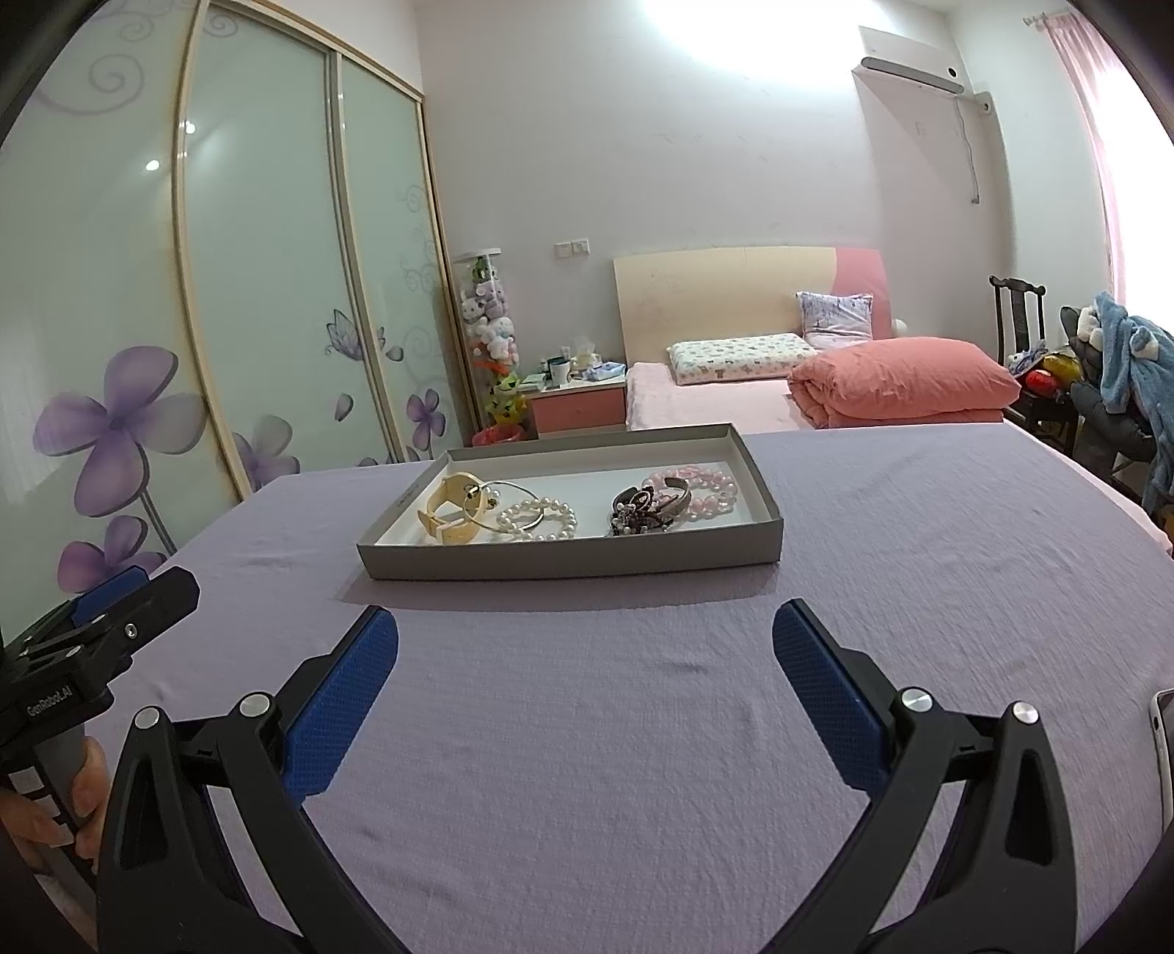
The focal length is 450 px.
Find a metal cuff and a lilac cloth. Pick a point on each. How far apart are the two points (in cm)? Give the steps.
Metal cuff: at (650, 505), depth ≈ 37.8 cm
Lilac cloth: at (916, 557), depth ≈ 26.4 cm
Difference across the image ≈ 19.2 cm
Depth difference = 37.8 - 26.4 = 11.4 cm
Straight-line distance = √(difference across the image² + depth difference²) = √(19.2² + 11.4²) = 22.3 cm
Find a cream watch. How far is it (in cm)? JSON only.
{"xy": [450, 507], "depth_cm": 46.0}
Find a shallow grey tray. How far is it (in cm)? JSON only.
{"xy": [573, 561], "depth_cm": 31.2}
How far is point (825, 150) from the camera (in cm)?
171.6
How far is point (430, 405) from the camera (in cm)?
203.0
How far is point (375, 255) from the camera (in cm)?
156.4
